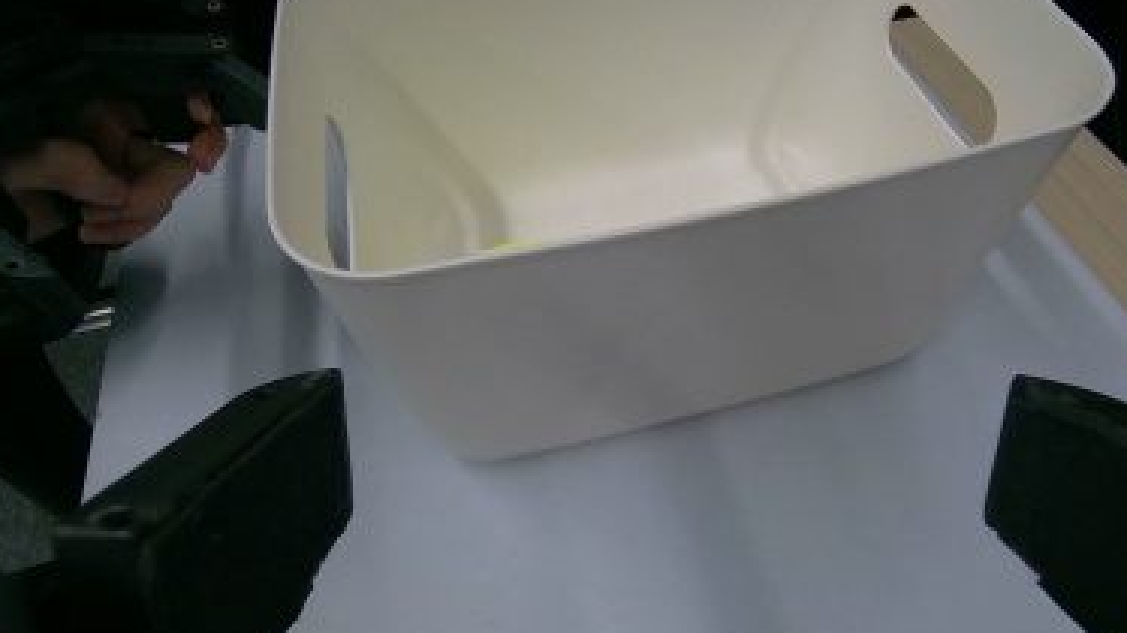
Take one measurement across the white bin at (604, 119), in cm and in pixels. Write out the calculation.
Physical size ≈ 23.6 cm
Edge pixels: (272, 218), (1013, 218)
Size in the image = 1013 - 272 = 741 px
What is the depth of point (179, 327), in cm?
34.6
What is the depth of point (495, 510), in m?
0.285
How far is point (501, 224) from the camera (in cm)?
37.0
